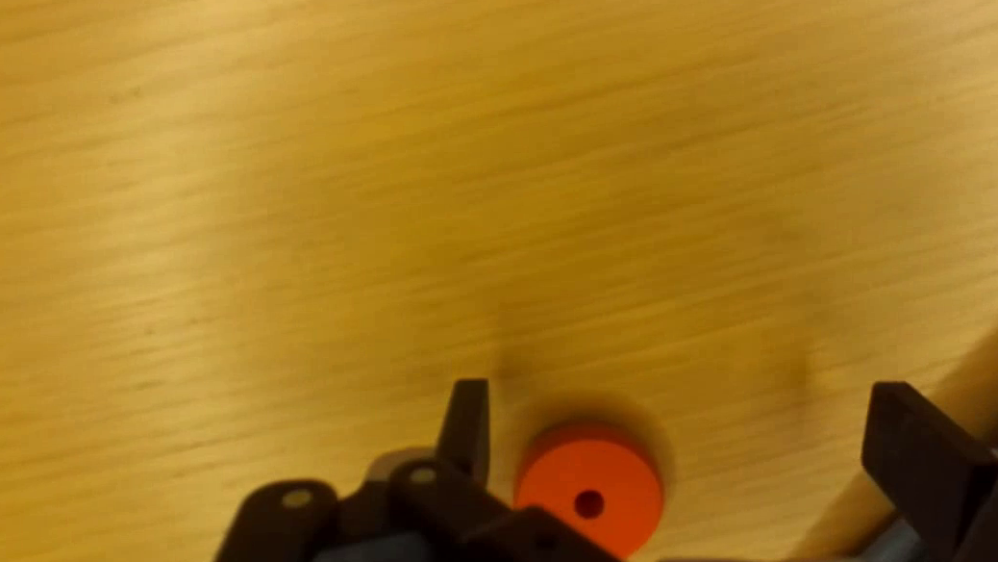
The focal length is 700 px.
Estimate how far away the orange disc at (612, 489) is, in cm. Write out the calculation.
True size ≈ 3.5 cm
Opposite edges: (529, 449), (660, 513)
Size in the image = sqrt((660 - 529)^2 + (513 - 449)^2) = 146 px
Depth = focal length * true size / size in the image = 700 * 3.5 / 146 = 16.8 cm
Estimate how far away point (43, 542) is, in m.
0.181
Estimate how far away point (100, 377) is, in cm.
17.0
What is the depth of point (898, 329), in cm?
17.2
